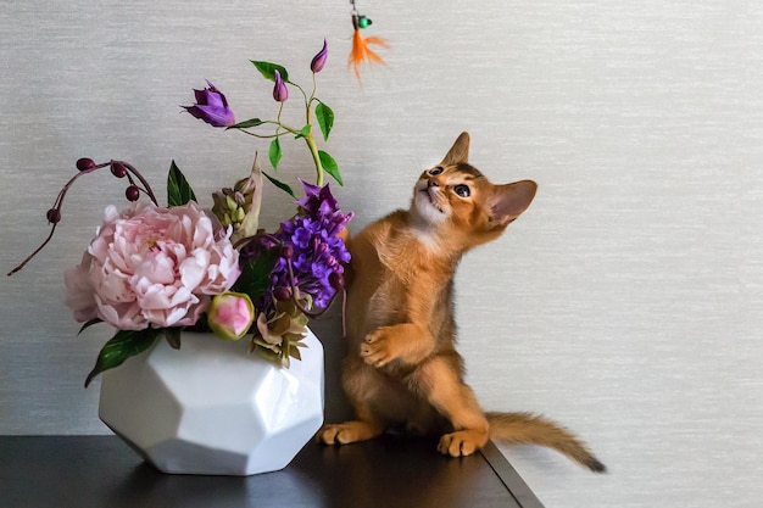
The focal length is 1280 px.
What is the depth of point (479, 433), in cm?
110.9
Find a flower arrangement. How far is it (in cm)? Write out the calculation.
Position in the image: (213, 245)
Edges: (82, 328), (338, 169)
Span in pixels = √((338 - 82)² + (328 - 169)²) = 301 px
Real span ≈ 23.1 cm
Distance = focal length × real span / span in pixels = 1280 × 23.1 / 301 = 98.2 cm
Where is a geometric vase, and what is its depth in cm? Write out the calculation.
Position in the image: (213, 405)
Edges: (99, 405), (321, 407)
Span in pixels = √((321 - 99)² + (407 - 405)²) = 222 px
Real span ≈ 17.1 cm
Distance = focal length × real span / span in pixels = 1280 × 17.1 / 222 = 98.6 cm
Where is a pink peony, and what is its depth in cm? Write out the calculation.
Position in the image: (152, 267)
Edges: (67, 294), (230, 244)
Span in pixels = √((230 - 67)² + (294 - 244)²) = 170 px
Real span ≈ 12.8 cm
Distance = focal length × real span / span in pixels = 1280 × 12.8 / 170 = 96.4 cm
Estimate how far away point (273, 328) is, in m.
0.987
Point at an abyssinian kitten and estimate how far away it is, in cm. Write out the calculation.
Position in the image: (423, 318)
Edges: (443, 452), (460, 135)
Span in pixels = √((460 - 443)² + (452 - 135)²) = 317 px
Real span ≈ 27.3 cm
Distance = focal length × real span / span in pixels = 1280 × 27.3 / 317 = 110.2 cm
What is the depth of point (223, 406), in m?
0.975
